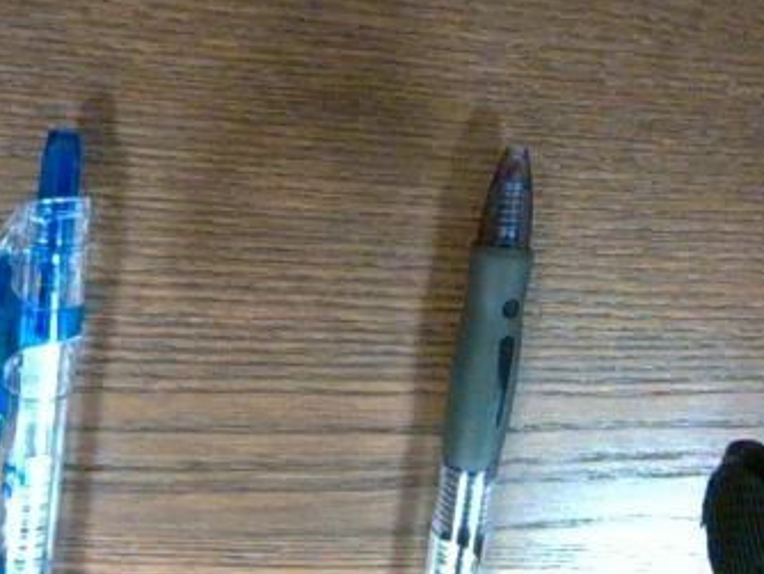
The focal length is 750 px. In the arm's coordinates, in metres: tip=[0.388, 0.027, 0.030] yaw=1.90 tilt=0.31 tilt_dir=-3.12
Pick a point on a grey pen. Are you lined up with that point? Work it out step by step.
Grey pen: at (488, 346)
Spot straight below the gripper: (334, 372)
Offset right in the image ≈ 0.026 m
Offset up in the image ≈ 0.008 m
Image right, in the arm's axes = (cos(yaw), sin(yaw)) = (cos(1.90), sin(1.90)) = (-0.323, 0.946)
Image up, in the arm's axes = (-sin(yaw), cos(yaw)) = (-0.946, -0.323)
Move = offset right × image right + offset up × image up = 0.026 × (-0.323, 0.946) + 0.008 × (-0.946, -0.323) = (-0.016, 0.022) m
New position = tip + move = (0.388, 0.027) + (-0.016, 0.022) = (0.372, 0.049) m
Length of the move = √((-0.016)² + 0.022²) = 0.027 m
Lined up (within 0.02 m)? 0.027 ≥ 0.02, so no
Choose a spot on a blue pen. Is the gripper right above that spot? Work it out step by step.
Blue pen: at (35, 273)
Spot straight below the gripper: (334, 372)
Offset right in the image ≈ -0.048 m
Offset up in the image ≈ 0.022 m
Image right, in the arm's axes = (cos(yaw), sin(yaw)) = (cos(1.90), sin(1.90)) = (-0.323, 0.946)
Image up, in the arm's axes = (-sin(yaw), cos(yaw)) = (-0.946, -0.323)
Move = offset right × image right + offset up × image up = -0.048 × (-0.323, 0.946) + 0.022 × (-0.946, -0.323) = (-0.005, -0.053) m
New position = tip + move = (0.388, 0.027) + (-0.005, -0.053) = (0.383, -0.026) m
Length of the move = √((-0.005)² + (-0.053)²) = 0.053 m
Lined up (within 0.02 m)? 0.053 ≥ 0.02, so no
